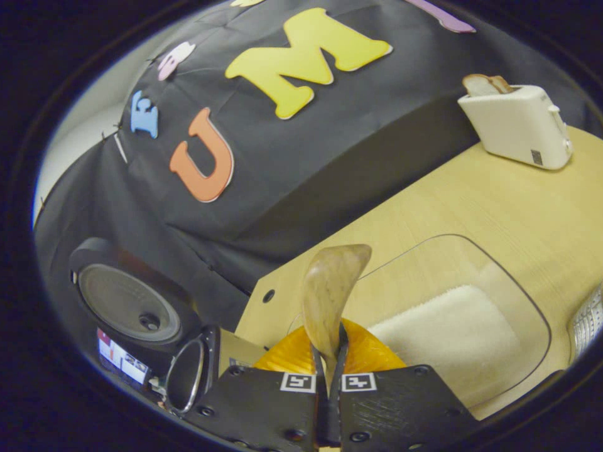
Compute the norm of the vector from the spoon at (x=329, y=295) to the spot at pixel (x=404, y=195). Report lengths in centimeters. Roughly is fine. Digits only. 46
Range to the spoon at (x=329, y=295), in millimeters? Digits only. 92
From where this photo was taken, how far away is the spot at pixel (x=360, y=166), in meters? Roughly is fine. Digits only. 0.49
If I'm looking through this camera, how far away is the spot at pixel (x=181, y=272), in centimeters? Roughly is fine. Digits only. 80
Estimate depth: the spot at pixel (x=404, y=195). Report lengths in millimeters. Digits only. 465
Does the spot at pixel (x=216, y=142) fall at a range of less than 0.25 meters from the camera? nope
